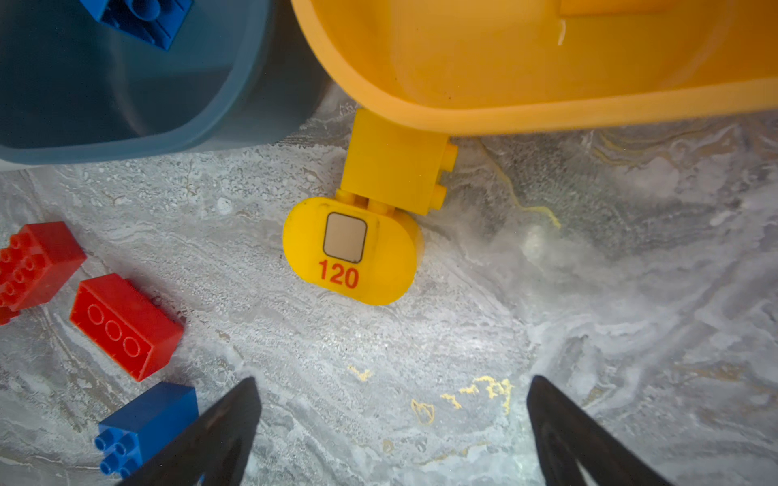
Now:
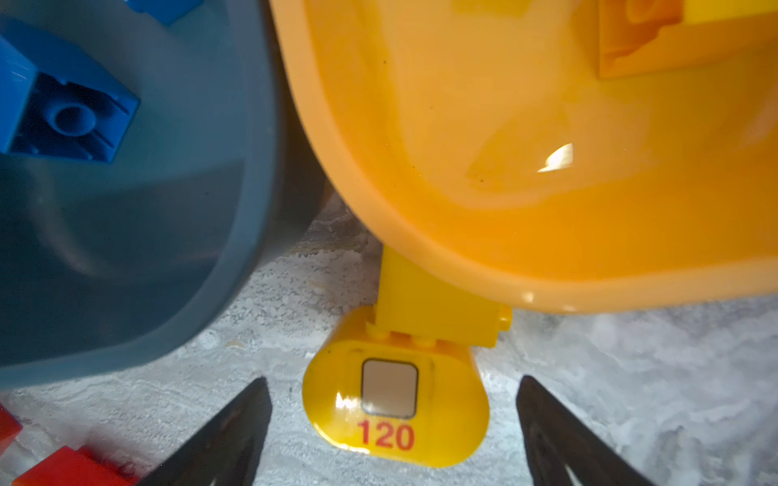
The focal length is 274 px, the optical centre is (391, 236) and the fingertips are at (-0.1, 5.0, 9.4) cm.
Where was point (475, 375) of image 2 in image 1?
[410, 240]
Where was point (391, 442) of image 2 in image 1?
[341, 280]
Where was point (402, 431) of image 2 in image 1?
[350, 273]
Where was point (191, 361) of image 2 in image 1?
[210, 223]
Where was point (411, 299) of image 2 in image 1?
[369, 168]
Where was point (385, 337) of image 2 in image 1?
[348, 200]
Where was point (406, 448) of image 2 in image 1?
[351, 287]
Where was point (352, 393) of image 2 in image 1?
[317, 237]
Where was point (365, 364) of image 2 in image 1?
[329, 216]
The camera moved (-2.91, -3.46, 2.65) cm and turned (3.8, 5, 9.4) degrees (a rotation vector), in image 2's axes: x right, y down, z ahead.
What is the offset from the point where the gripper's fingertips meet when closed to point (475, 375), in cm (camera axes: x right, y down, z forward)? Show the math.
Same point in image 1: (410, 240)
Lens distortion: small
With the camera's turn undone = (410, 240) rotated by (-3.8, -5, -9.4) degrees = (388, 257)
Shift in y = 257 - 375 = -118 px
Pixels from centre = 257 - 236 = 21 px
Depth = (focal length * move down - pixels from centre * move ahead) / shift = (274 * (-3.46) - 21 * 2.65) / (-118) = (-948.04 - 55.65) / (-118) = -1003.69 / (-118) = 8.5 cm
Right of the camera ≈ 2.6 cm
Down from the camera ≈ 4.0 cm
From the fingertips = (right, down, depth) - fingertips = (2.6, 4.0, 8.5) - (-0.1, 5.0, 9.4) = (2.7, -1.0, -0.9) cm
Would the fingertips close on that exact spot? maybe
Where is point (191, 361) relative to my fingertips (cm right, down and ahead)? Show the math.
Same point in image 1: (210, 223)
Lens distortion: small, but non-square pixels can throw off triangulation
Depth ≈ 13.5 cm
Right of the camera ≈ -9.9 cm
Down from the camera ≈ 5.8 cm
From the fingertips = (right, down, depth) - fingertips = (-9.9, 5.8, 13.5) - (-0.1, 5.0, 9.4) = (-9.8, 0.8, 4.1) cm
Would the fingertips close on that exact spot? no
